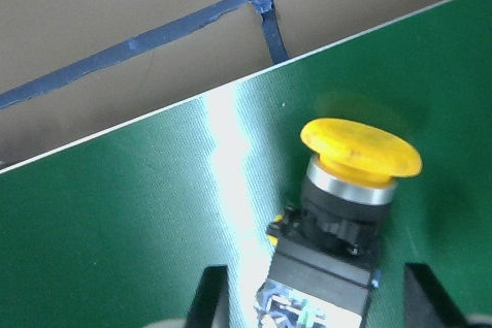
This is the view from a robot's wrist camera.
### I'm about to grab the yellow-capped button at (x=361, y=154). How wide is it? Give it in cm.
2.1cm

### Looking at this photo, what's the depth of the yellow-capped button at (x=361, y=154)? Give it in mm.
154mm

